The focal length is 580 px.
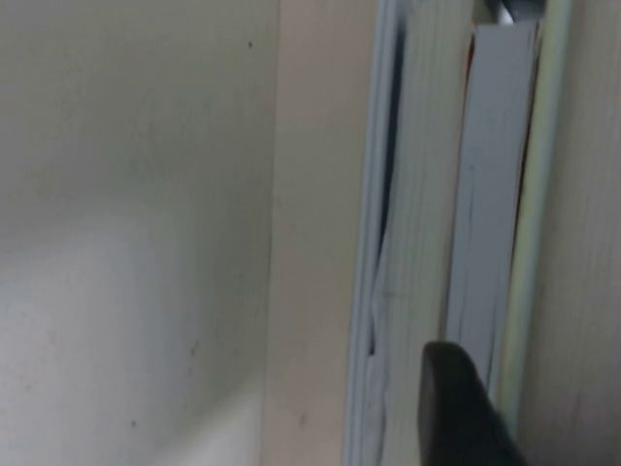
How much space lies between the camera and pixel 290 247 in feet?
0.596

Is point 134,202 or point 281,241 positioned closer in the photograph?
point 134,202

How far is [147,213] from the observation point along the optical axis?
0.130 m

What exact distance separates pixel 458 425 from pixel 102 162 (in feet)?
0.269

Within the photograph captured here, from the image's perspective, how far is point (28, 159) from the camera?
0.102 meters

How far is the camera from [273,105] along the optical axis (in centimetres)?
17.5

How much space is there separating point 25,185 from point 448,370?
0.079m

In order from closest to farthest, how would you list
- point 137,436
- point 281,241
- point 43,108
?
point 43,108 < point 137,436 < point 281,241

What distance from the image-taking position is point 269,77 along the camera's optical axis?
172 mm

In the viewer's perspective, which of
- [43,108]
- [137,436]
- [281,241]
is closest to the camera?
[43,108]

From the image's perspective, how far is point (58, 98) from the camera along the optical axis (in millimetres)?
106

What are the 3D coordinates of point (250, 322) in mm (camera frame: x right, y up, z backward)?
(-17, -25, -180)

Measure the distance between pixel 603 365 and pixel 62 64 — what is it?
10.7 centimetres

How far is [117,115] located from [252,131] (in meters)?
0.053

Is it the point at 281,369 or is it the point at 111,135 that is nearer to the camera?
the point at 111,135

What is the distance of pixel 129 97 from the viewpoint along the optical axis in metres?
0.122

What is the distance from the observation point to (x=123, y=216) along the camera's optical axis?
124 millimetres

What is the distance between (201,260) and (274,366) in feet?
0.187

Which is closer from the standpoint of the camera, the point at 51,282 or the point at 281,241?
the point at 51,282

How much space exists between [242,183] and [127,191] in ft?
0.150

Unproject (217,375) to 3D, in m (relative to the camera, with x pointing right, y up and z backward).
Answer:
(-0.025, -0.038, -0.166)

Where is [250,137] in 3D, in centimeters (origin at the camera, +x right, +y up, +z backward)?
(-1.6, 2.9, -16.6)

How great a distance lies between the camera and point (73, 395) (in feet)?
0.385
